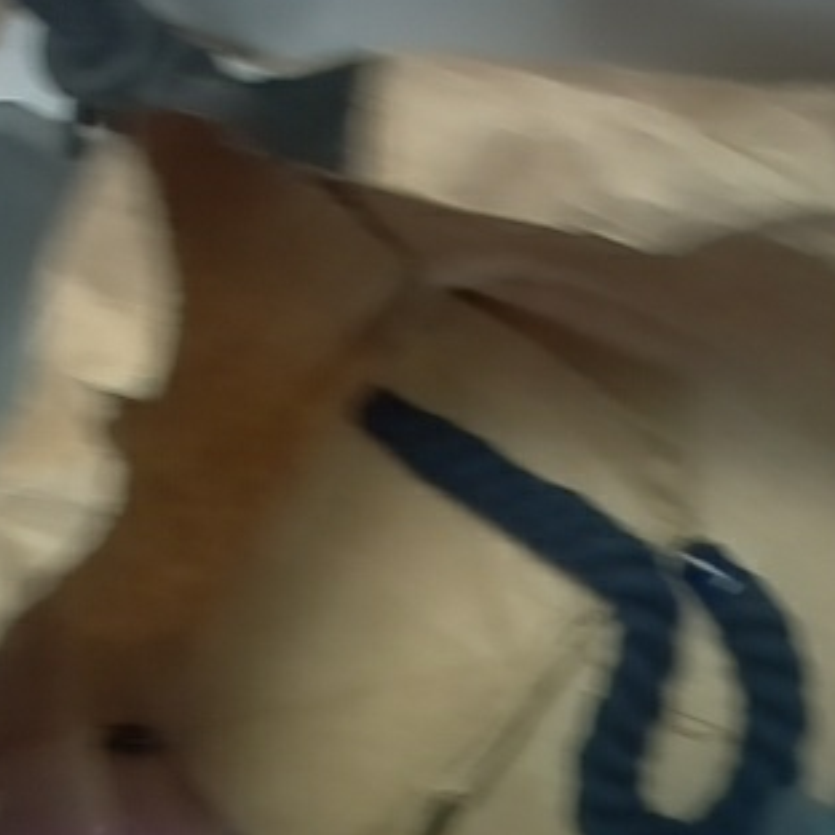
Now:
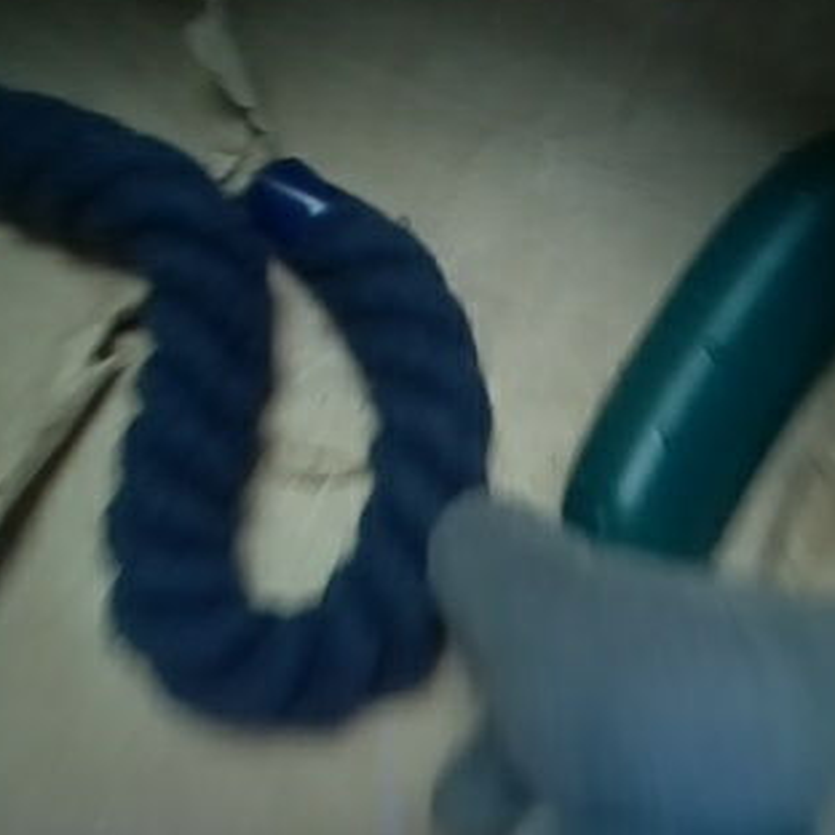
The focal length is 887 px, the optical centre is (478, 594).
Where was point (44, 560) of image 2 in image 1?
[528, 758]
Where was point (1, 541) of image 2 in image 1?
[504, 742]
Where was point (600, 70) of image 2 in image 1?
out of view
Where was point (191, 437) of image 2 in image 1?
[632, 719]
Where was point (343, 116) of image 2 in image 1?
[742, 496]
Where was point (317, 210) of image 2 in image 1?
[718, 577]
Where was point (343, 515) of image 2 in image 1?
[712, 762]
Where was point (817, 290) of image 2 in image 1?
out of view
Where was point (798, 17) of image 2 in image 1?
out of view
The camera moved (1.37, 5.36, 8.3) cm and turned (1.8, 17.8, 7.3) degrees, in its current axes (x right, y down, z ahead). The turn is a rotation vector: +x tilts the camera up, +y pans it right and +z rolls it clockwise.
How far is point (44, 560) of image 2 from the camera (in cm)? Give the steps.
Same point in image 1: (528, 758)
Lens distortion: too large to triangulate
Depth ≈ 12.5 cm
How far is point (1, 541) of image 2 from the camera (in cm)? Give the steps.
Same point in image 1: (504, 742)
Lens distortion: too large to triangulate
Depth ≈ 12.5 cm
